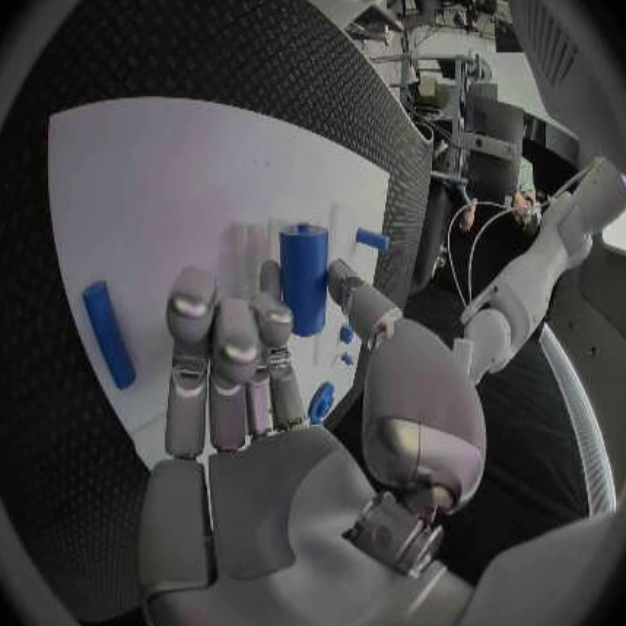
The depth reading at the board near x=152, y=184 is 7.6cm.
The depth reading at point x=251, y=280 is 14.9cm.
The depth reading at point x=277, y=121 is 12.0cm.
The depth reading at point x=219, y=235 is 11.8cm.
